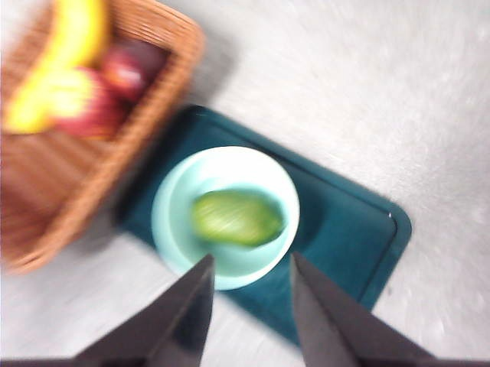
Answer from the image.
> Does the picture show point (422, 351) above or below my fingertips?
below
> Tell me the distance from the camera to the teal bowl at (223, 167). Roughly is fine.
32 cm
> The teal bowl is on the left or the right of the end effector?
left
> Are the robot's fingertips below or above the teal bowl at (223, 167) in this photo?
below
